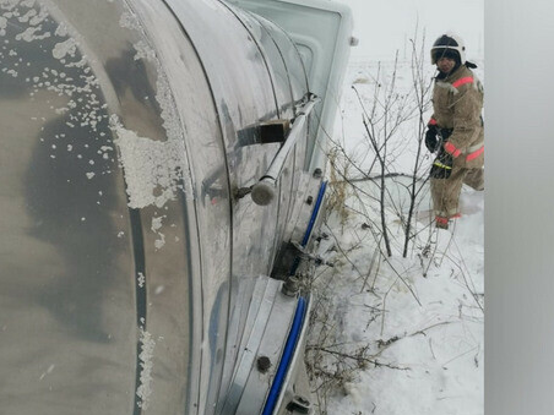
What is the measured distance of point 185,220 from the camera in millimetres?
1025

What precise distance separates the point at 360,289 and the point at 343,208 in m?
1.08

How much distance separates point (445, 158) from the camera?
5.24m

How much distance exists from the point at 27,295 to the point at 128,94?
1.19ft

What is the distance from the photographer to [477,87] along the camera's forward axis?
4993mm

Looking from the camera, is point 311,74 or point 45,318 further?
point 311,74

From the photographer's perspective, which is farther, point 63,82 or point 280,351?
point 280,351

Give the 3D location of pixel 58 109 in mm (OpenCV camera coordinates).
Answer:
(-339, -152, 1005)

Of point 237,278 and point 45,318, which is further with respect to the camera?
point 237,278

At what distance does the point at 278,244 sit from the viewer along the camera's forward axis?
104 inches

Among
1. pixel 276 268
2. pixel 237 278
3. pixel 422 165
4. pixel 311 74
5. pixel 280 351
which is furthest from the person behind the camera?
pixel 422 165

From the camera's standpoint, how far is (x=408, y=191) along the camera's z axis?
584cm

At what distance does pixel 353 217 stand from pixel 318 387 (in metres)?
2.43

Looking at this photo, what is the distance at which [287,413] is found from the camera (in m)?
1.98

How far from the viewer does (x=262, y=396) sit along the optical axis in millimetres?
1686

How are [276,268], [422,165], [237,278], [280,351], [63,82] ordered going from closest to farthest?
[63,82] < [237,278] < [280,351] < [276,268] < [422,165]

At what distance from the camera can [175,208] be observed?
1018 millimetres

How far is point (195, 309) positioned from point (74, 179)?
0.28m

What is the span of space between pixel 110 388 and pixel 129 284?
6.9 inches

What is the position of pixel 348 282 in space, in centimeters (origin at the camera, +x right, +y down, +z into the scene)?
(47, 50, 470)

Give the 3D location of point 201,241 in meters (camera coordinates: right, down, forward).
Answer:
(-0.12, 0.05, 1.06)

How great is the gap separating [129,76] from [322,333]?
3059 millimetres

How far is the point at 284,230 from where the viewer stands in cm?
274
